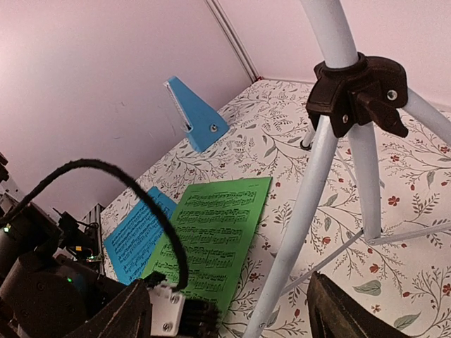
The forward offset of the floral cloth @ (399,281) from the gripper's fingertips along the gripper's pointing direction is 2.5 inches.
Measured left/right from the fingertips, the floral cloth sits 7.6 inches right.
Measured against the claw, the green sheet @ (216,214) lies left.
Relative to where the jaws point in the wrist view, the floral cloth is 4.5 inches down.
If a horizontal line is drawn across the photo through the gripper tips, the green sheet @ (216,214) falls above it.
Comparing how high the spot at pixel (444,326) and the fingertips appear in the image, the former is lower.
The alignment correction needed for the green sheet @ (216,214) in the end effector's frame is 0.7 inches left and 6.8 inches down.
